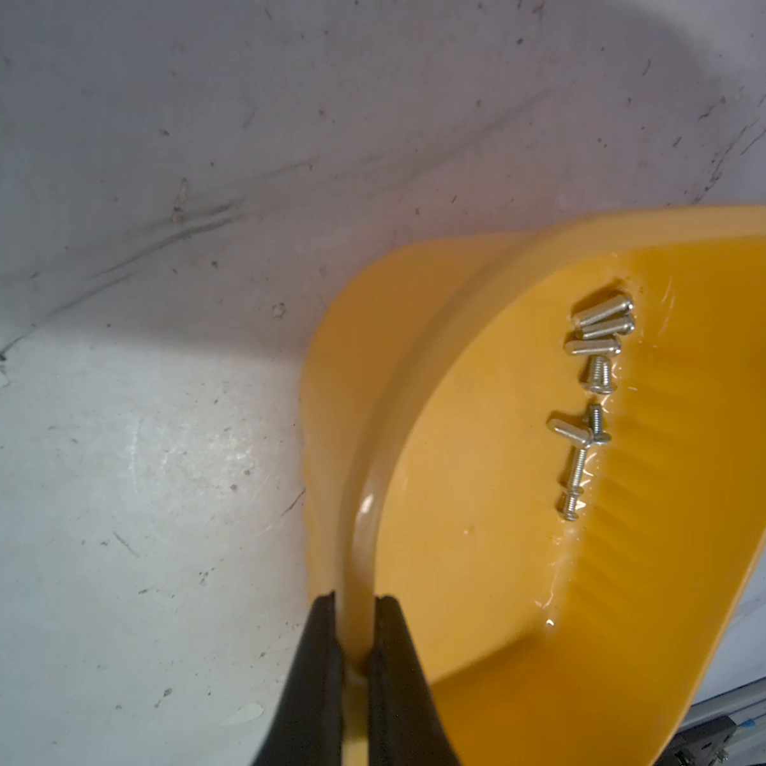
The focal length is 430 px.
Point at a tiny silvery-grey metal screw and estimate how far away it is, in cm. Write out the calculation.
Pixel: (616, 304)
Edge pixels: (571, 320), (631, 299)
Size in pixels = sqrt((631 - 571)^2 + (320 - 299)^2) = 64 px
Actual size: about 2.3 cm
Distance = focal length * actual size / size in pixels = 430 * 2.3 / 64 = 15.5 cm
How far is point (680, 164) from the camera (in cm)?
16.0
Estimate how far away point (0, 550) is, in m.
0.126
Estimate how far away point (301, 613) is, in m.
0.176
